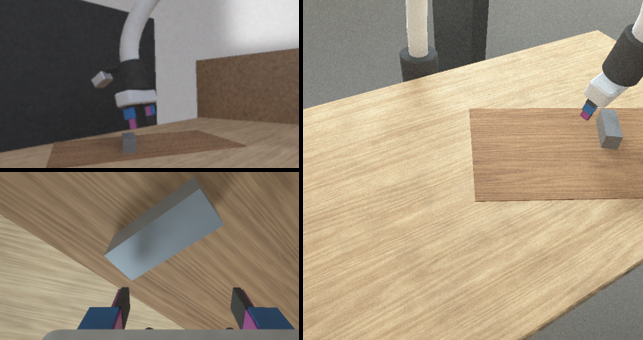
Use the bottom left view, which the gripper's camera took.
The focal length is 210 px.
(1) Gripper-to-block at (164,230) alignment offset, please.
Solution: Move 11 mm to the left and 44 mm up.
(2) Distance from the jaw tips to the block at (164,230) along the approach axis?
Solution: 11 mm forward.
